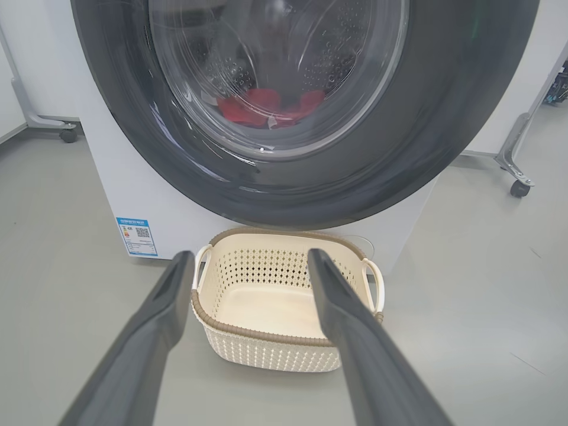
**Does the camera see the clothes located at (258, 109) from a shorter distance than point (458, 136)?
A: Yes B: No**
B

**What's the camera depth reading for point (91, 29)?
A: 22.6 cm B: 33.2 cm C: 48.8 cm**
B

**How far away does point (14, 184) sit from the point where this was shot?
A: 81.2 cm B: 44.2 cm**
A

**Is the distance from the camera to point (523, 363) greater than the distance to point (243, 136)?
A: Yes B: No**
A

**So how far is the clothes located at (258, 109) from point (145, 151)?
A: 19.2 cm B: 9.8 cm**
A

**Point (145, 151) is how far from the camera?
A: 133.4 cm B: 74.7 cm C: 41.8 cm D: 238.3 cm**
C

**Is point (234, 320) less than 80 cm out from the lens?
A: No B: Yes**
B

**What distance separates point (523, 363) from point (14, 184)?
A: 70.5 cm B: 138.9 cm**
B

